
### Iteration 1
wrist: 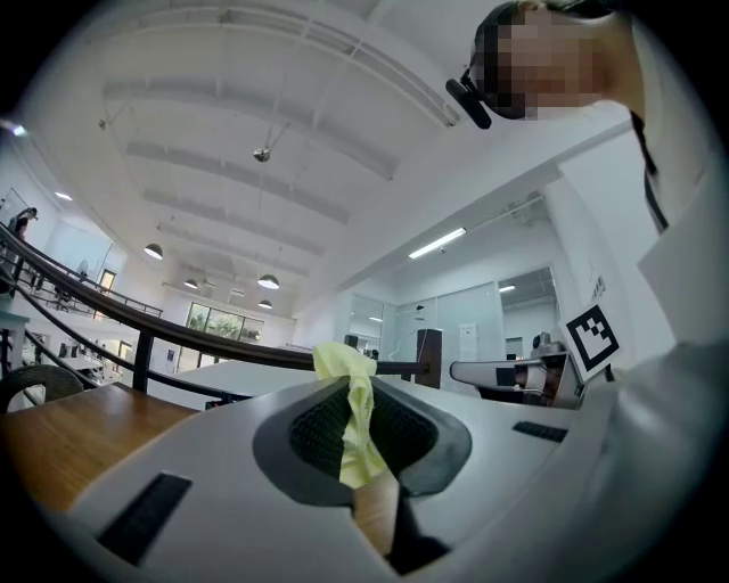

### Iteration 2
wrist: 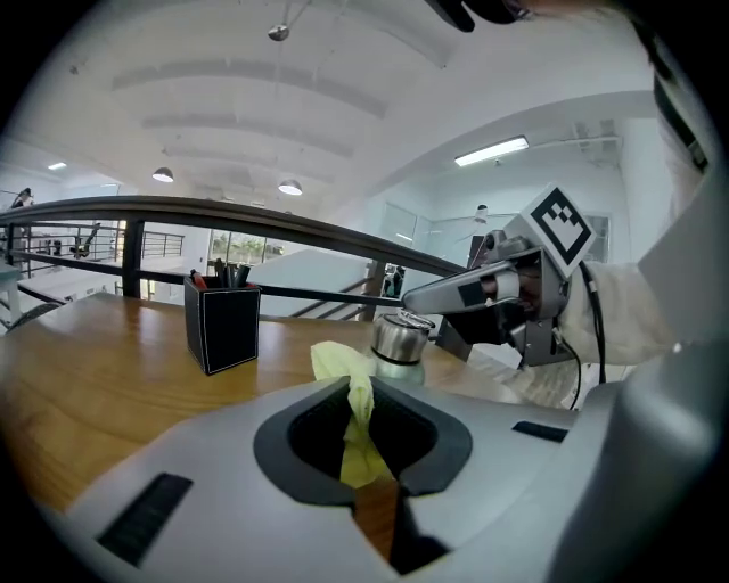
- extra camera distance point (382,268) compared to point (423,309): 216 cm
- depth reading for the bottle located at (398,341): 13 cm
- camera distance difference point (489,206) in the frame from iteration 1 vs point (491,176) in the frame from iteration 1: 15 cm
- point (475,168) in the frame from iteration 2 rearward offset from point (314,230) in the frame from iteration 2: 220 cm
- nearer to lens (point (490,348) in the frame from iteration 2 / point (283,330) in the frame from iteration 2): point (283,330) in the frame from iteration 2
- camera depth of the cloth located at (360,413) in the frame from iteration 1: 9 cm
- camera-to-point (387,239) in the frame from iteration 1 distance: 213 cm
